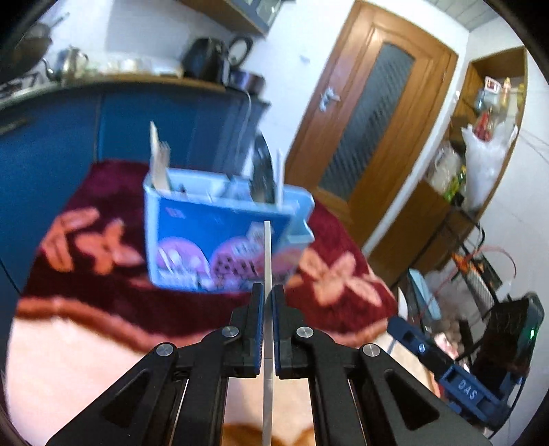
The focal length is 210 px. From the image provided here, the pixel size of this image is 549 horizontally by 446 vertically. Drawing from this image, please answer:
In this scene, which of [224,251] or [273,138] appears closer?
[224,251]

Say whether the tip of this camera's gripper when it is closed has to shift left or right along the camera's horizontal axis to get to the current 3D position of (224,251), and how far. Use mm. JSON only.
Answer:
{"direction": "left", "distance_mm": 44}

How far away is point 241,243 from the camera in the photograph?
203 mm

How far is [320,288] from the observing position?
299 mm

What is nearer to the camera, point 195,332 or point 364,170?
point 195,332

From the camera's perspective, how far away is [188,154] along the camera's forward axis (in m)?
0.859

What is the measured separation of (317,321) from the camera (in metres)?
0.252

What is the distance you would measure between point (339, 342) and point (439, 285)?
0.562 metres

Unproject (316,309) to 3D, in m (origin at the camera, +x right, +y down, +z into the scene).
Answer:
(0.063, 0.100, 0.267)

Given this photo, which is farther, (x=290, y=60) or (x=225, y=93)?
(x=290, y=60)

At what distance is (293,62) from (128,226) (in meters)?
1.530

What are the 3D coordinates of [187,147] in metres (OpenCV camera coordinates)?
(-0.359, -0.383, 0.820)

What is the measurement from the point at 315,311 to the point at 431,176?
50.84 inches

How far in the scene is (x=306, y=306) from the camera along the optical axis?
0.266m

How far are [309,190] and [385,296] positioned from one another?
1.303 m

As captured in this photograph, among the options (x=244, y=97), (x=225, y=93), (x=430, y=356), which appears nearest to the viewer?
(x=430, y=356)

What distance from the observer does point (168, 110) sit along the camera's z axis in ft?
1.905

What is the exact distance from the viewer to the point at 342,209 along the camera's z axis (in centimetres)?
155.5

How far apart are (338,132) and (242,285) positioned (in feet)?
4.547

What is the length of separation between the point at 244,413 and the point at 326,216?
17.45 inches

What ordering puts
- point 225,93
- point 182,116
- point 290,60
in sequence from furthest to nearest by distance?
point 290,60, point 225,93, point 182,116

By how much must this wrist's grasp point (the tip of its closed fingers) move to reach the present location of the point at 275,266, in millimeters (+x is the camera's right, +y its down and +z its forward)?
(7, 2, 118)

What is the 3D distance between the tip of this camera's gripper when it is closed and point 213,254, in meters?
0.092

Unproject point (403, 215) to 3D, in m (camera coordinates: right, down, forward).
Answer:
(0.920, -0.130, 1.250)

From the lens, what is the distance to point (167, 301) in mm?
201

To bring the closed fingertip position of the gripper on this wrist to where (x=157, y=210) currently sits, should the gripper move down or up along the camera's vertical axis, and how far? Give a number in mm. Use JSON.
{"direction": "up", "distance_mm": 56}

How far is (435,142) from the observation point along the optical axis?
3.416 ft
